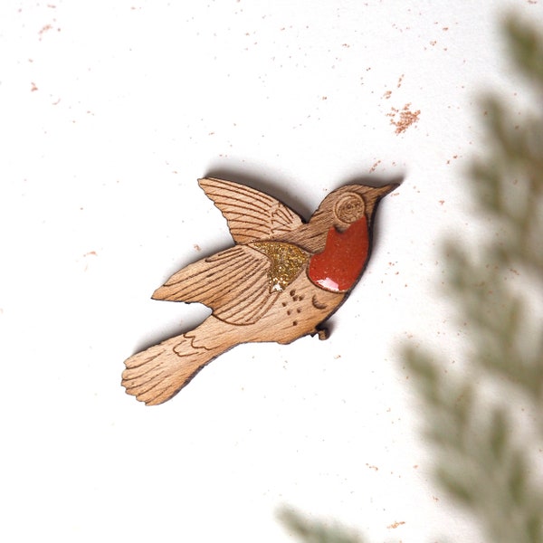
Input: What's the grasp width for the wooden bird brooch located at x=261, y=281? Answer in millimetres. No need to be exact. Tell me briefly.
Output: 32 mm or so.
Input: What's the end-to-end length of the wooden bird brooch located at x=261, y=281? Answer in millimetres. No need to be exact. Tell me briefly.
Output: It measures roughly 53 mm.
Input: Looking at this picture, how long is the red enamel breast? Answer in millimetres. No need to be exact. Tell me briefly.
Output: 12 mm, roughly.
